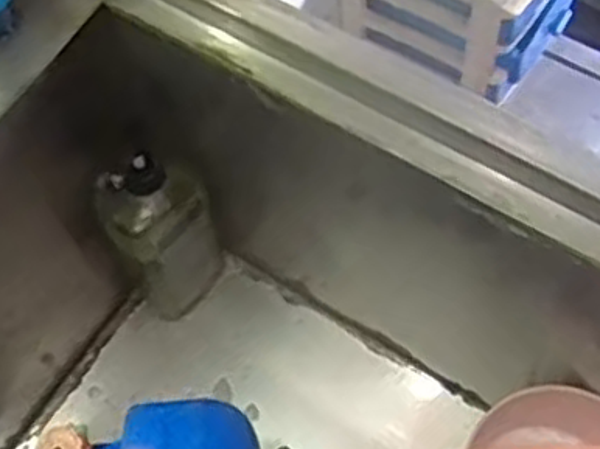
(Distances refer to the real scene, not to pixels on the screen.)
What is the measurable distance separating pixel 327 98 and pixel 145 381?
18.29 inches

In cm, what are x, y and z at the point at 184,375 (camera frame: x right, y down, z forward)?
(-12.0, 15.6, 98.1)

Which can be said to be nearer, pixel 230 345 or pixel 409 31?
pixel 409 31

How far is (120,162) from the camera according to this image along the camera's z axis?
0.787 meters

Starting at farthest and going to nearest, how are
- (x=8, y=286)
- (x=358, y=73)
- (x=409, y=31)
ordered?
1. (x=8, y=286)
2. (x=409, y=31)
3. (x=358, y=73)

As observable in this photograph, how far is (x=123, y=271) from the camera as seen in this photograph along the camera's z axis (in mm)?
983

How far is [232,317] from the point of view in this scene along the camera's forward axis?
3.274 ft

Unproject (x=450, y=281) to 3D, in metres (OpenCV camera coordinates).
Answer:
(0.158, 0.060, 0.992)

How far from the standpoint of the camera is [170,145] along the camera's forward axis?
831 mm

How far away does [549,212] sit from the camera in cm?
58.2

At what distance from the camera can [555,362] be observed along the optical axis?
3.079ft

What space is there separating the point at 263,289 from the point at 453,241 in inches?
8.11

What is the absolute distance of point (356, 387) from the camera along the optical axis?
38.34 inches

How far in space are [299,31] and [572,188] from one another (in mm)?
205

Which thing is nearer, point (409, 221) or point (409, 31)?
point (409, 31)

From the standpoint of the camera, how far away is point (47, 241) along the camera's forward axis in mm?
933

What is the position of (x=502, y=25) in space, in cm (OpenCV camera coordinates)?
(16.8, -16.5, 76.3)

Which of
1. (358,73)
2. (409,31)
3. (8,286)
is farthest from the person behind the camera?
(8,286)

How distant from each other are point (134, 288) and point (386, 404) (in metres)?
0.289

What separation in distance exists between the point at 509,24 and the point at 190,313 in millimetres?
458

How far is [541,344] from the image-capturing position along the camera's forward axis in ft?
3.078

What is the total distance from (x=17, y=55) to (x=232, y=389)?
1.452 feet
